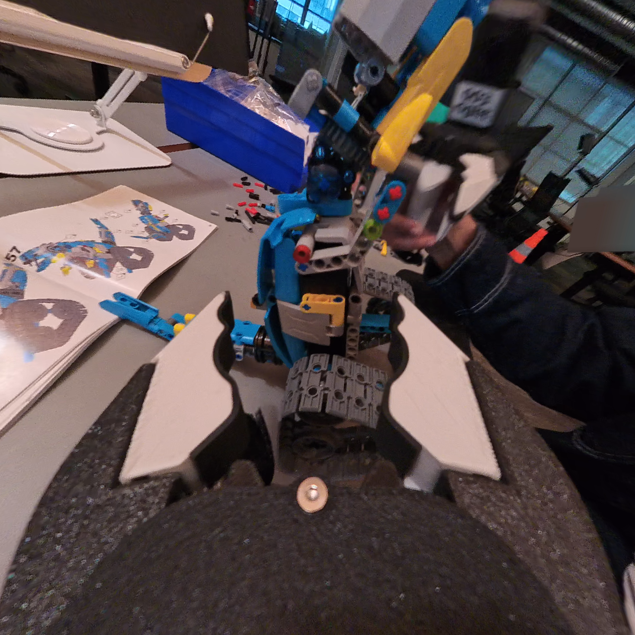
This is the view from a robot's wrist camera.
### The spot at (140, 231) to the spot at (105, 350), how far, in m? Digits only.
0.156

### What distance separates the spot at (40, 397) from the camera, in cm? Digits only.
16.9

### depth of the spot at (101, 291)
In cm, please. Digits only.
22.4

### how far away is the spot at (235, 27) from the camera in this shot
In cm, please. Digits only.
40.2

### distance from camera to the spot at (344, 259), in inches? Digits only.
4.8

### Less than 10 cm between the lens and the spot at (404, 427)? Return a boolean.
true

